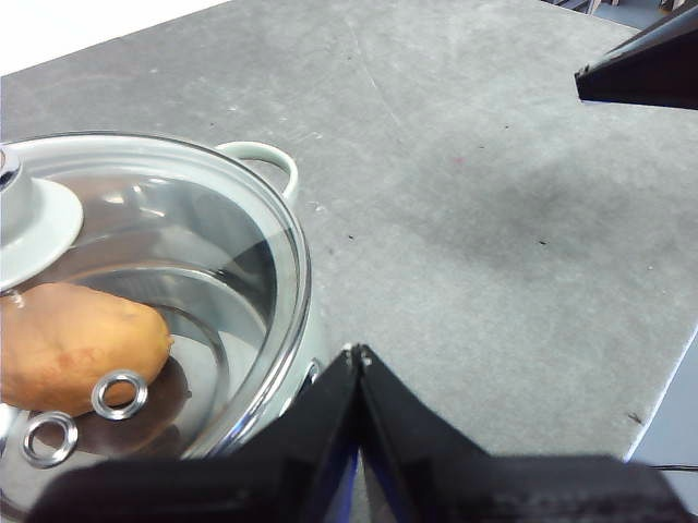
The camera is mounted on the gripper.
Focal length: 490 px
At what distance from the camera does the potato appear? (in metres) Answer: 0.210
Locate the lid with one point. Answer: column 218, row 251
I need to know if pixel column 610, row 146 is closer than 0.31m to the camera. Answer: No
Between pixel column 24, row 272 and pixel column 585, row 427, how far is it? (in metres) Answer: 0.309
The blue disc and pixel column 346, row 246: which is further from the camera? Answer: Not in view
